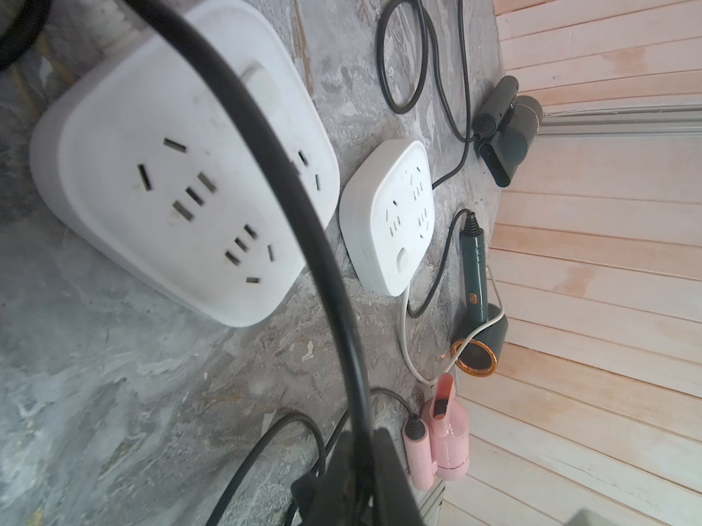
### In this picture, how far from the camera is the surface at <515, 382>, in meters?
0.647 meters.

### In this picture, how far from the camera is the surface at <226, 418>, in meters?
0.174 meters.

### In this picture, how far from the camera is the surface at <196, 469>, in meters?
0.164 meters.

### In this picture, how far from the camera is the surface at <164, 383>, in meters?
0.143 meters.

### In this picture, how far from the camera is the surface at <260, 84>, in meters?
0.122 meters.

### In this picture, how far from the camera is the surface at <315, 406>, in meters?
0.238 meters.

